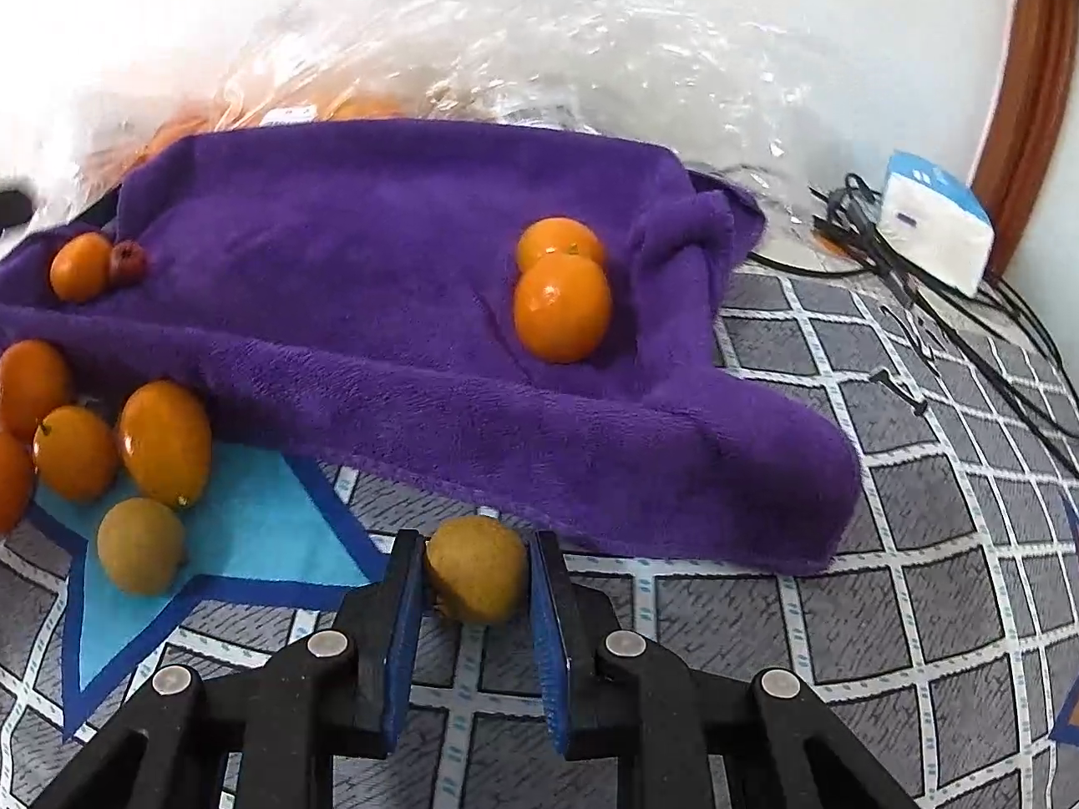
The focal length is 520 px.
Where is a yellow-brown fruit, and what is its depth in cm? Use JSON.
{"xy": [473, 578], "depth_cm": 10.2}
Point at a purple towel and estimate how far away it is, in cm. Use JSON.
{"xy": [341, 280], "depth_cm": 20.8}
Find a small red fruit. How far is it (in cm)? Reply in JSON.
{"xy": [127, 263], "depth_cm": 20.7}
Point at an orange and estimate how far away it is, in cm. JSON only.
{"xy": [79, 265], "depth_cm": 19.8}
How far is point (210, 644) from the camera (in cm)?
11.4
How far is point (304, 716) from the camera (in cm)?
5.8
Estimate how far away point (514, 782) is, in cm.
9.2
